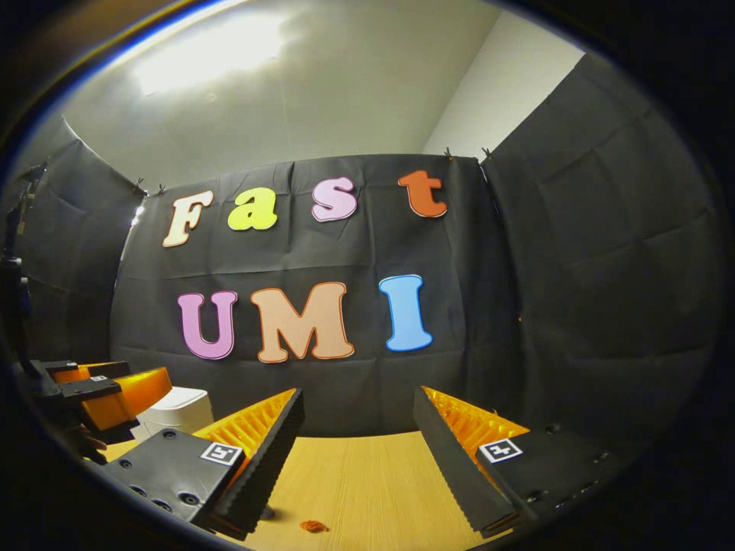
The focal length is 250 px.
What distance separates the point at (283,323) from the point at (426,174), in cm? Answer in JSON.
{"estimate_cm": 109.5}
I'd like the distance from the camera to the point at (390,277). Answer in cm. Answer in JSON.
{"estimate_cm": 99.0}
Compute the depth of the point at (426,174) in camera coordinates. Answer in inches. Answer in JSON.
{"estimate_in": 48.8}
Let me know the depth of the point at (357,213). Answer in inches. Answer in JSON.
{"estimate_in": 43.4}
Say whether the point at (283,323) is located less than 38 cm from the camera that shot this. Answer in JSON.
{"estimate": false}
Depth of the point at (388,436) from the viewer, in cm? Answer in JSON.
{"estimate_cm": 76.7}
